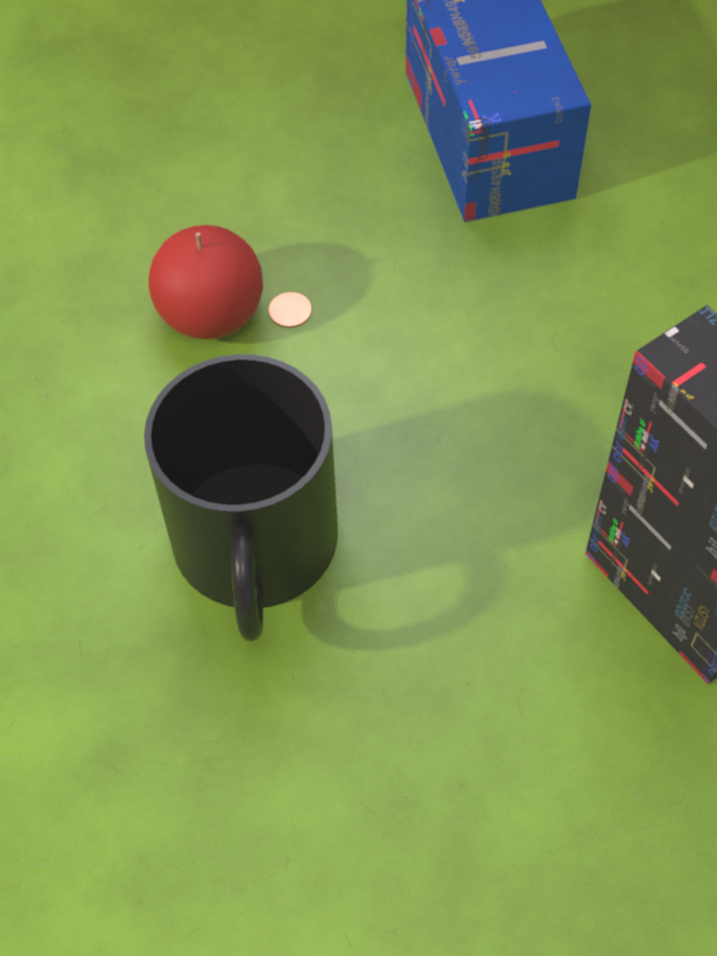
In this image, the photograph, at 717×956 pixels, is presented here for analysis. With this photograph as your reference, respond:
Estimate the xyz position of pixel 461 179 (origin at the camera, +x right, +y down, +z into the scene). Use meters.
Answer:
(0.057, -0.166, 0.794)

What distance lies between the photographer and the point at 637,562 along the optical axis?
655mm

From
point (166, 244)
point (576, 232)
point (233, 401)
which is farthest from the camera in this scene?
point (576, 232)

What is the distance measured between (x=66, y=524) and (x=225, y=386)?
117mm

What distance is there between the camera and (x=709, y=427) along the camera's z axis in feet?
1.777

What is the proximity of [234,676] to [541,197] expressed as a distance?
332 millimetres

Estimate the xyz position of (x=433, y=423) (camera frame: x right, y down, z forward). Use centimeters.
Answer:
(3.9, -2.8, 74.1)

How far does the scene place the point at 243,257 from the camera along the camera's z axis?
0.739 meters

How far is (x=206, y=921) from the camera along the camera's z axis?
610 millimetres

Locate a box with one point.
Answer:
(498, 102)

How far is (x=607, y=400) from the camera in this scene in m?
0.747

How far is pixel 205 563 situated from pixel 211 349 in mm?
157

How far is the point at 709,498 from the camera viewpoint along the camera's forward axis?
1.867 feet

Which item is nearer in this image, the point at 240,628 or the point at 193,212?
the point at 240,628

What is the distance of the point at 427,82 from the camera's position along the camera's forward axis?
2.704ft

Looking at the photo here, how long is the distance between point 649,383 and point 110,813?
0.989ft

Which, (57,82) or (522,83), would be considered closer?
(522,83)

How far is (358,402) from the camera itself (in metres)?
0.749
